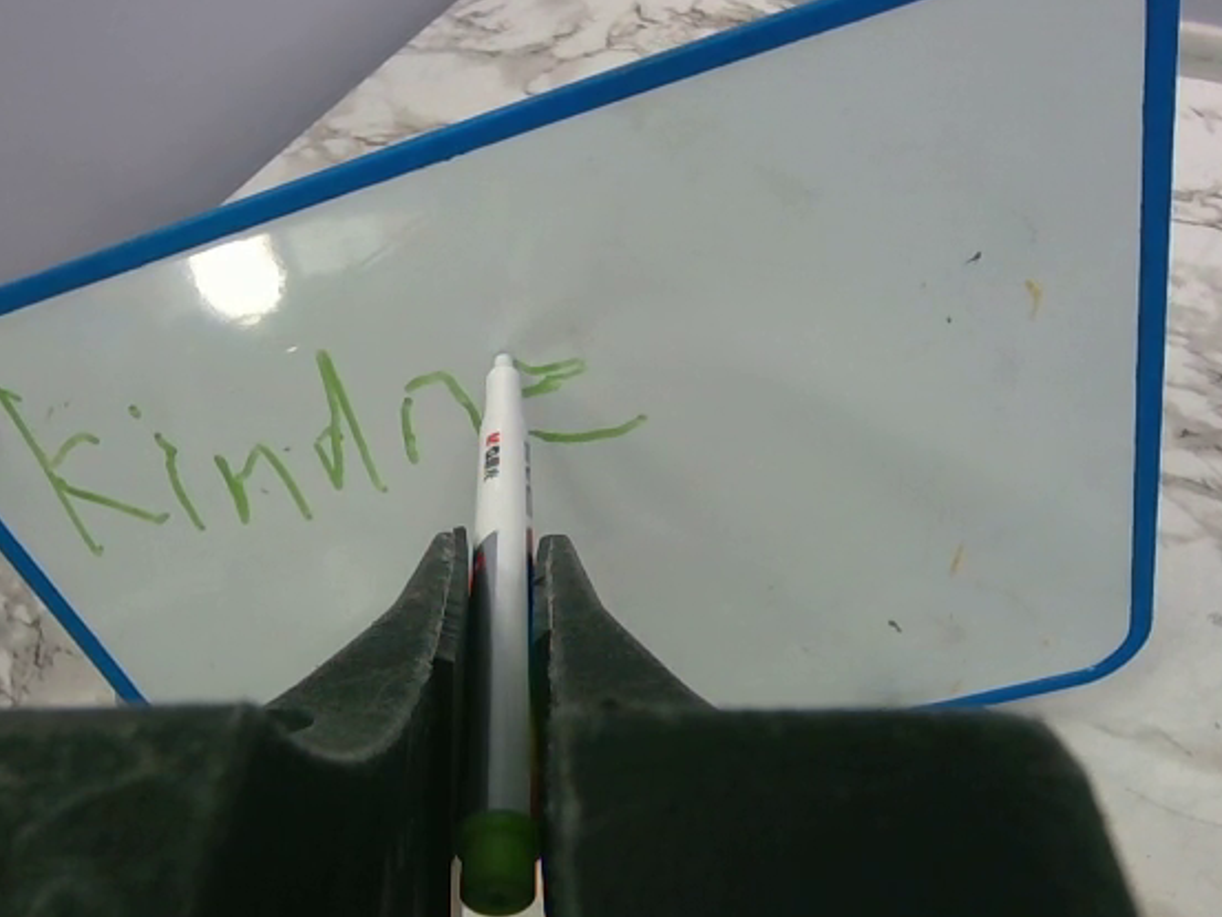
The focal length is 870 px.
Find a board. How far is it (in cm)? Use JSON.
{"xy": [820, 266], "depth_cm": 19.5}
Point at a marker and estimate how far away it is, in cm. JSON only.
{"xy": [496, 796], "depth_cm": 8.9}
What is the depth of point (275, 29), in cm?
60.1
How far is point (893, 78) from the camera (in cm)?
17.5
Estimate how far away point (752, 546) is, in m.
0.234
